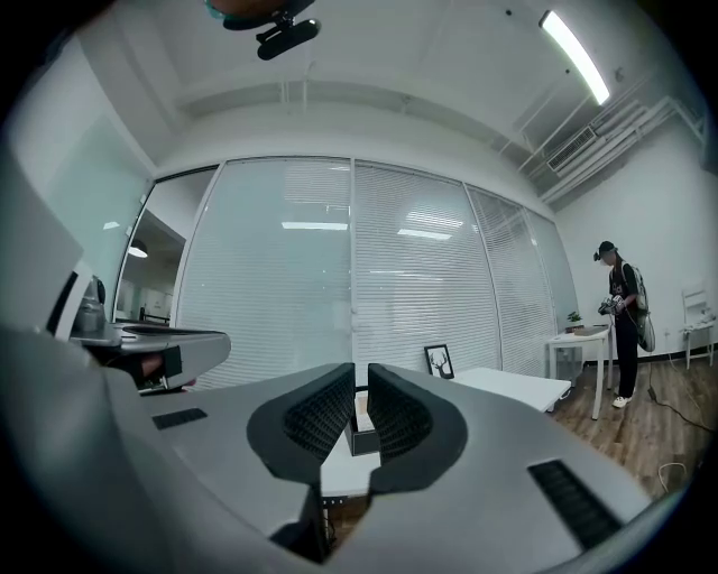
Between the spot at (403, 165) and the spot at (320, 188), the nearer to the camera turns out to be the spot at (320, 188).
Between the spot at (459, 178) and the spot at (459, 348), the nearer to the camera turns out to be the spot at (459, 348).
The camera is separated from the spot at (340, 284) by 95 cm.
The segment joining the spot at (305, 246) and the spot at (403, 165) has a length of 112 cm.
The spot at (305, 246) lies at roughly 98 cm from the camera.
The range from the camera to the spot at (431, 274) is 105 cm.
